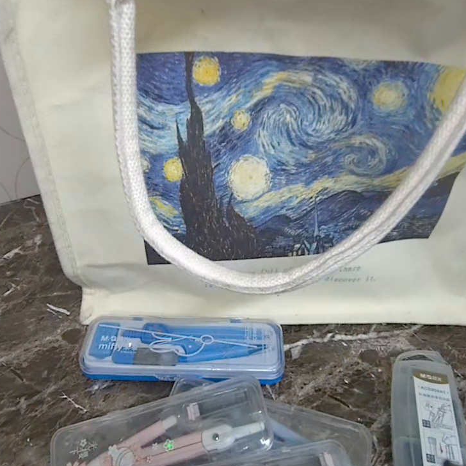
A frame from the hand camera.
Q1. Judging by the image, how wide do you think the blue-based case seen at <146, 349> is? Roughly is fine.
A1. Approximately 5 centimeters.

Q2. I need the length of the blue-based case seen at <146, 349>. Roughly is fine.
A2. Looks like 16 centimeters.

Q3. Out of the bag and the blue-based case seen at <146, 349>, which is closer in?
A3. The bag, it seems.

